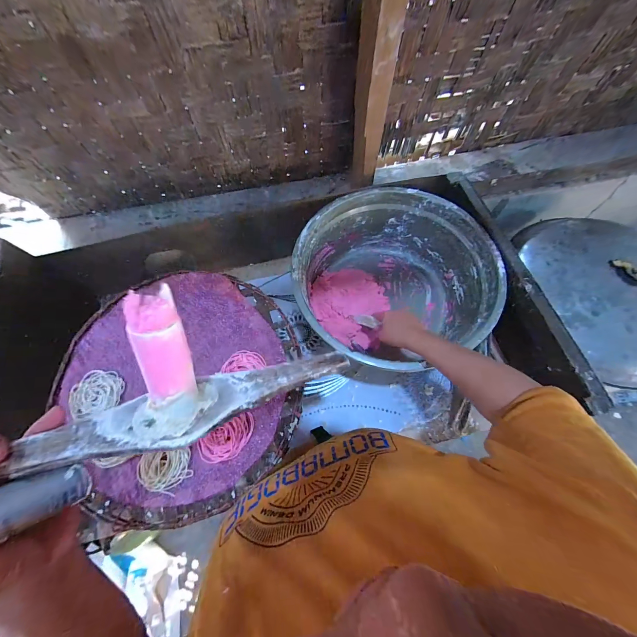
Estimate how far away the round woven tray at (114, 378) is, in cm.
43.5
